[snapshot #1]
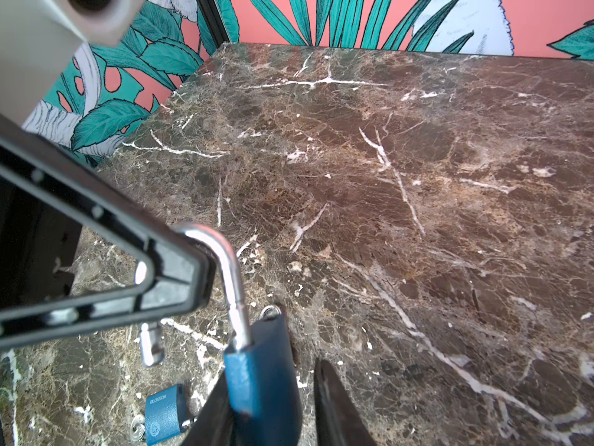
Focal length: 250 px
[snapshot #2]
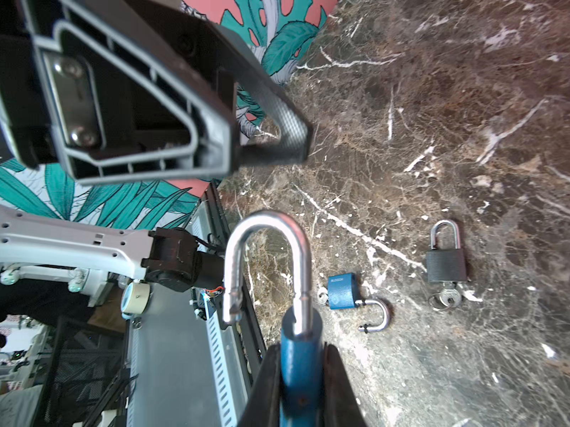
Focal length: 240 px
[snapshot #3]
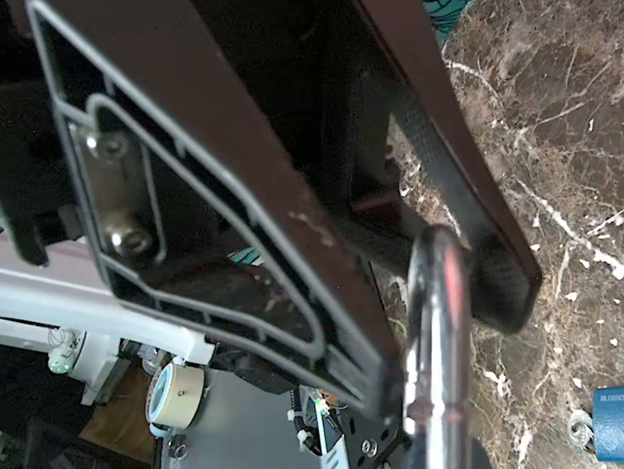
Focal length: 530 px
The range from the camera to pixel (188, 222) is 0.120 m.
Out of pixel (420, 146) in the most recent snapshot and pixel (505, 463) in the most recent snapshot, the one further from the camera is pixel (505, 463) in the most recent snapshot.
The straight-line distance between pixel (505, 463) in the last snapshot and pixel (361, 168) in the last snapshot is 0.275 m.
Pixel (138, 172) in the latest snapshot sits 0.115 m from the camera.
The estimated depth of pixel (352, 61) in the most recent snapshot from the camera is 0.120 m.
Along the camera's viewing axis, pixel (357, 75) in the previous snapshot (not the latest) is 0.406 m out.
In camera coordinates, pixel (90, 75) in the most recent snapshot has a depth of 0.102 m.
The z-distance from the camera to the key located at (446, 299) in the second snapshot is 0.206 m.
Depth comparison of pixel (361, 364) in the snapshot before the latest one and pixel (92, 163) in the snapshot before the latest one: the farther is pixel (361, 364) in the snapshot before the latest one.
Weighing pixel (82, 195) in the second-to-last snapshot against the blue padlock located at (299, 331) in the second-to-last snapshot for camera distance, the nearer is the blue padlock located at (299, 331) in the second-to-last snapshot.
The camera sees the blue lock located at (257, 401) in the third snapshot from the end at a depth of 0.066 m.
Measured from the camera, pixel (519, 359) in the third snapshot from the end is 0.196 m away.
